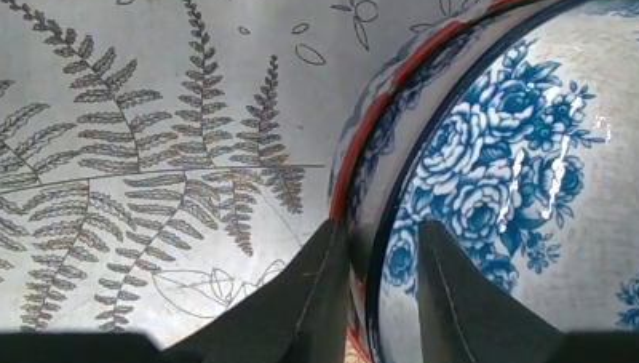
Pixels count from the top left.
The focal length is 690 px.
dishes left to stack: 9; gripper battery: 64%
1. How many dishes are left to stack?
There are 9 dishes left to stack.
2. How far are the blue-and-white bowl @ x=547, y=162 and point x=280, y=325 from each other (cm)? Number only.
11.6
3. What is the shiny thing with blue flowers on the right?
It looks like a white dish or bowl decorated with blue flowers.
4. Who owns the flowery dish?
I can't tell who owns it from a photo.
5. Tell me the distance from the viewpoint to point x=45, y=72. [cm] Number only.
18.0
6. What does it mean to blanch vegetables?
Boil briefly, then cool in ice water.
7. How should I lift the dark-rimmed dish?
Grip it firmly but gently by the rim and lift slowly, so it doesn't slip or knock what's beneath it.
